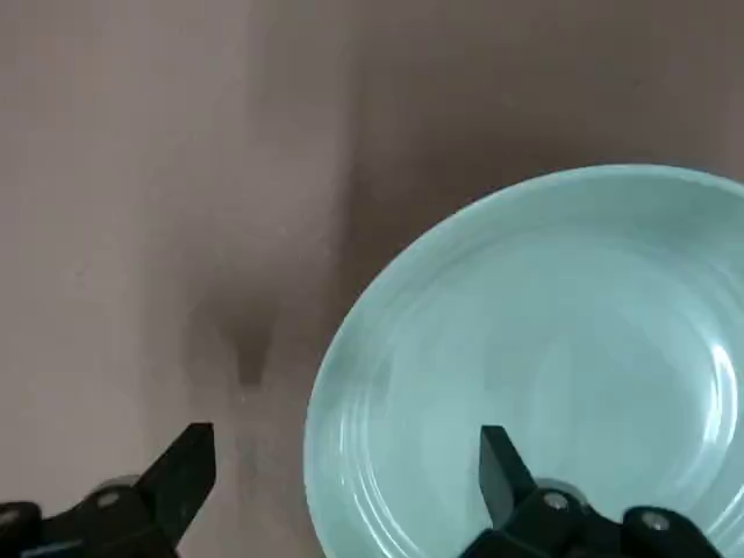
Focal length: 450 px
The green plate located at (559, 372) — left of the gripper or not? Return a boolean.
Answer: False
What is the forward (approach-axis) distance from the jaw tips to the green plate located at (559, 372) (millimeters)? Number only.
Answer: 16
